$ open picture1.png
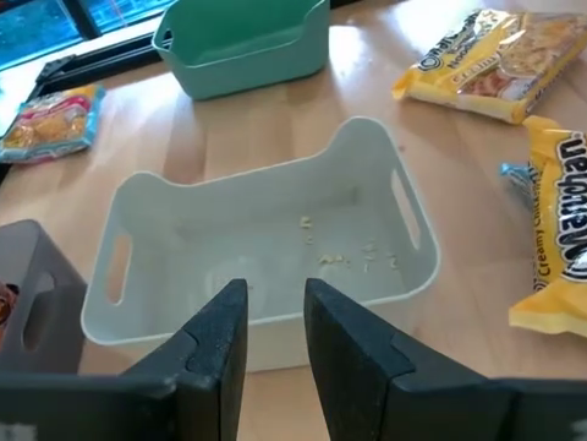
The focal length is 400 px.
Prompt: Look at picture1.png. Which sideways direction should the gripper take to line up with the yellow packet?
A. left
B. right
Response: B

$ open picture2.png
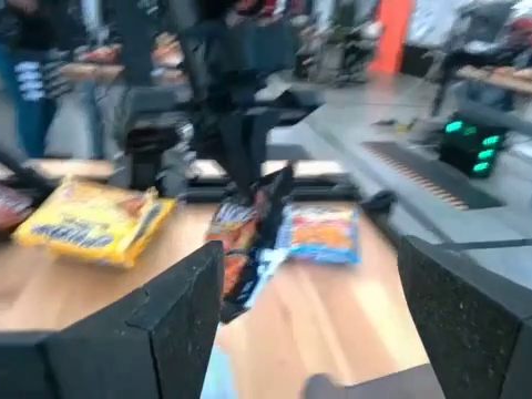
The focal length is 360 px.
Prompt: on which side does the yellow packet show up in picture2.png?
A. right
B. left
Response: B

